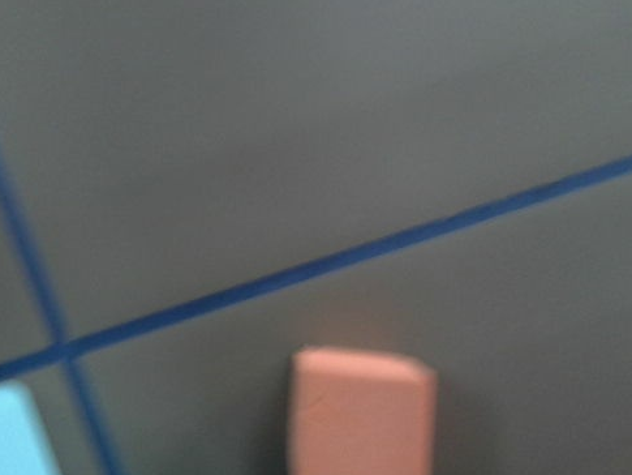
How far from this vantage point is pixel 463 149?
355 millimetres

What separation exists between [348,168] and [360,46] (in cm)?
7.0

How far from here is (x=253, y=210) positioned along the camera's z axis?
0.344 metres

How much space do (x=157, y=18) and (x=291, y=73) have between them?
0.267ft

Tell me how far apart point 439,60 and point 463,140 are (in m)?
0.048

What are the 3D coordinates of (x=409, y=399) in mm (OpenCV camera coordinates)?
(45, 78, 294)

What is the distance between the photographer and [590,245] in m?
0.362

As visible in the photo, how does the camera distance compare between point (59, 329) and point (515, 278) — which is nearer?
point (59, 329)

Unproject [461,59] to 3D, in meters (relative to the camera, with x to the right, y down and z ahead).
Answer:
(0.084, -0.103, 0.355)

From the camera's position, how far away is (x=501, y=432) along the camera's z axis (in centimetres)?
35.6

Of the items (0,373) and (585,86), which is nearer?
(0,373)

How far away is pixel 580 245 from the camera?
0.361 metres

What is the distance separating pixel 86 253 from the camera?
335 mm

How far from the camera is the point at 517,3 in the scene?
1.175 feet

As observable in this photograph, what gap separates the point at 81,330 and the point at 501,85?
27.8 centimetres

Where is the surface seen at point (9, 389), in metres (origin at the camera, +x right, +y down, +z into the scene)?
(-0.170, 0.084, 0.328)

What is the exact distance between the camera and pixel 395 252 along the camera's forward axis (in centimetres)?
35.2

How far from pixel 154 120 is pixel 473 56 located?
187mm

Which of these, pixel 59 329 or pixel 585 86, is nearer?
pixel 59 329

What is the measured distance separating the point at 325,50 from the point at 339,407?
19.7 cm

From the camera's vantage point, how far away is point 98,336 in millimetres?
336
